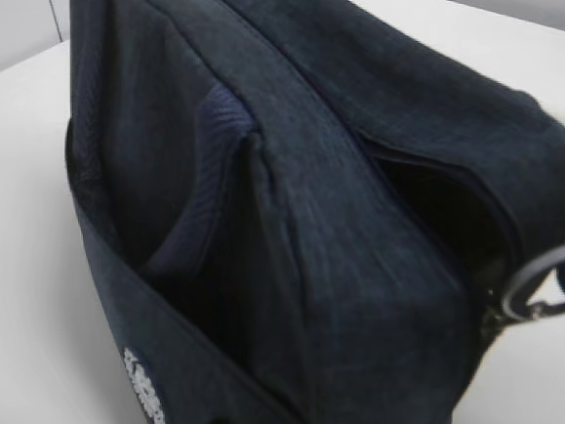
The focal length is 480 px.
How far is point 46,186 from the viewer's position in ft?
1.24

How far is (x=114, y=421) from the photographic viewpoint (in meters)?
0.26

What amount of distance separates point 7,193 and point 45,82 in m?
0.16

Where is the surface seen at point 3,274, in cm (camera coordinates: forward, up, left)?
(31.7, -4.0, 18.0)

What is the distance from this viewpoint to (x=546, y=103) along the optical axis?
0.51 meters

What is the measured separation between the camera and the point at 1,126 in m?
0.42

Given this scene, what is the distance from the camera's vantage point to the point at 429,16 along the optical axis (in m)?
0.64

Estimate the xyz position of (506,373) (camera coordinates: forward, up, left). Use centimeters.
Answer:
(29.2, -9.7, -13.5)

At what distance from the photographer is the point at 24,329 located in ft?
0.95

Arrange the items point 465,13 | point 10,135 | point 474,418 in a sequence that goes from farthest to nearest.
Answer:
point 465,13 > point 10,135 > point 474,418

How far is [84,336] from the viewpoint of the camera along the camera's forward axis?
11.42 inches

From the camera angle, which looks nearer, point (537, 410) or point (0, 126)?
point (537, 410)

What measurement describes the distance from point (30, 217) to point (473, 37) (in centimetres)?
54.2

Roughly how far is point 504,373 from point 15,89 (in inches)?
18.82

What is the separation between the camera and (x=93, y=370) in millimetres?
275

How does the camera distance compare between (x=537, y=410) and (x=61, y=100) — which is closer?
(x=537, y=410)

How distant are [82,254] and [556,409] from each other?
0.31 m

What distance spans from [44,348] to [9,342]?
0.02m

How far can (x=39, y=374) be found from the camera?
10.71 inches

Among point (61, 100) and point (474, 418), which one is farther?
point (61, 100)

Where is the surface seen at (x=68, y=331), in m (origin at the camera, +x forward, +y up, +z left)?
(0.291, -0.071, 0.126)

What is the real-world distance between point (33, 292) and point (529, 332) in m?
0.32

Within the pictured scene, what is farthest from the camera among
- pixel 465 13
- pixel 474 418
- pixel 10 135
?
pixel 465 13
